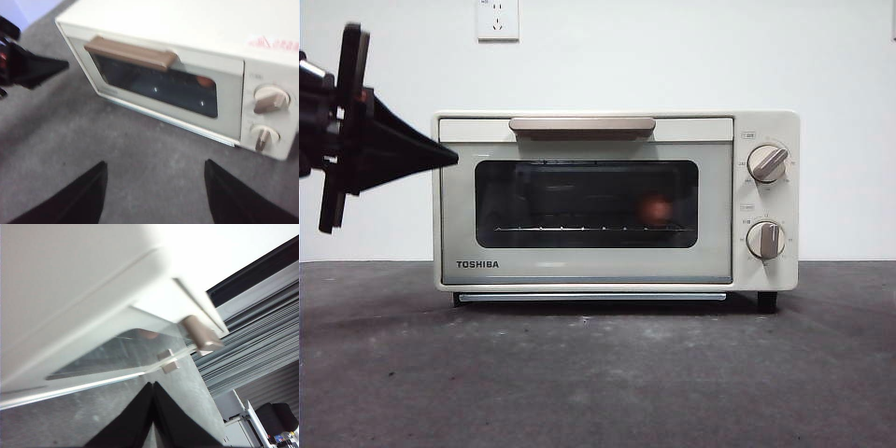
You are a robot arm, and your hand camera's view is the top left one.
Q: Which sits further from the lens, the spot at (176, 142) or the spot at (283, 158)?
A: The spot at (176, 142).
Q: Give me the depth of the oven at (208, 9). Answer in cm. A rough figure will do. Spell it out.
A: Thirty-two centimetres.
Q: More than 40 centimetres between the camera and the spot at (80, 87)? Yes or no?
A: Yes.
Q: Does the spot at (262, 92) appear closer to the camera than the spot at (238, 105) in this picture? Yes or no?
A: Yes.
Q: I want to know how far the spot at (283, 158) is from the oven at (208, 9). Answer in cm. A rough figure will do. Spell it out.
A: Twenty-two centimetres.
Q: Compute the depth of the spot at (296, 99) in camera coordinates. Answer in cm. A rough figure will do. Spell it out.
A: Twenty-six centimetres.
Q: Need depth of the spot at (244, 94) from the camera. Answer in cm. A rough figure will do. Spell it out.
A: Thirty centimetres.
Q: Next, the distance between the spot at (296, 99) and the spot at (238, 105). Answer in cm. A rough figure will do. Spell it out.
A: Seven centimetres.
